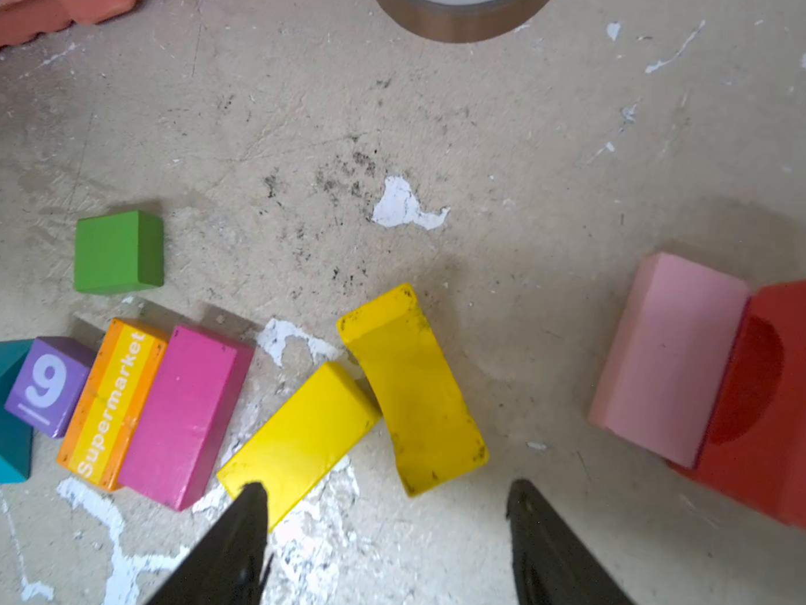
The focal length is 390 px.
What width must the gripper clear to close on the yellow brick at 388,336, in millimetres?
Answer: Approximately 28 millimetres.
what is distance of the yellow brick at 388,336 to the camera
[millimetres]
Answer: I'd estimate 136 millimetres.
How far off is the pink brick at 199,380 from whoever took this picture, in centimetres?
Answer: It's 15.0 centimetres away.
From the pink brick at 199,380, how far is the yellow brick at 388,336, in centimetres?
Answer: roughly 7.6 centimetres
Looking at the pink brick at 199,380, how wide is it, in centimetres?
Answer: Around 3.2 centimetres, I'd say.
